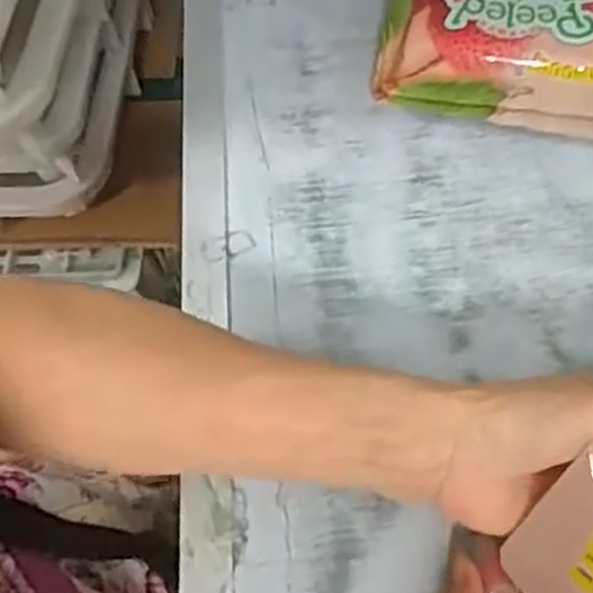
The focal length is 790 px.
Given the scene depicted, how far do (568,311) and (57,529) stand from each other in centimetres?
28.9

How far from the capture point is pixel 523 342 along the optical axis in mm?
409

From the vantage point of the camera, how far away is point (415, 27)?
18.45 inches

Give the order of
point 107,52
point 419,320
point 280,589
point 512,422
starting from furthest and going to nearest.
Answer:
point 107,52 > point 419,320 > point 280,589 > point 512,422

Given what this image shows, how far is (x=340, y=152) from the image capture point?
46.9cm

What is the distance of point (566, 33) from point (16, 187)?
433mm

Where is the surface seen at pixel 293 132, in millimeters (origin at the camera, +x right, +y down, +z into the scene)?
(-1, -101, 480)

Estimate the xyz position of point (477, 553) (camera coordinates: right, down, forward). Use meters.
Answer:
(0.084, 0.118, 0.361)

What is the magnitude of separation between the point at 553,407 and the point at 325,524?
0.419 feet

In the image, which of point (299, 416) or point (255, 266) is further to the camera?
point (255, 266)

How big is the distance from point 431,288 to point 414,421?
11.3 cm

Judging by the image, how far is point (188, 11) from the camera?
53.2 centimetres

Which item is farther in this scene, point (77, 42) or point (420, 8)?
point (77, 42)

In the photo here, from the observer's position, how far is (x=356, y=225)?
448 millimetres

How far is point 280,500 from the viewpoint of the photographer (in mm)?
392

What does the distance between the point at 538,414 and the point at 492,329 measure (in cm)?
9.6

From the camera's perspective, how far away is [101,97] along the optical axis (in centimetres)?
71.7

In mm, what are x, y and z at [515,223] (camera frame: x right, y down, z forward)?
(126, -42, 438)

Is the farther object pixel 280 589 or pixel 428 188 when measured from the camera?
pixel 428 188

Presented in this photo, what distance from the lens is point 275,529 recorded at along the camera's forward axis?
1.263 feet

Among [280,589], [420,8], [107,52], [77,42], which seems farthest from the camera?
[107,52]

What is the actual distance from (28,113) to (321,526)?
0.301m

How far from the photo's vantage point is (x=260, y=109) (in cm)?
49.1
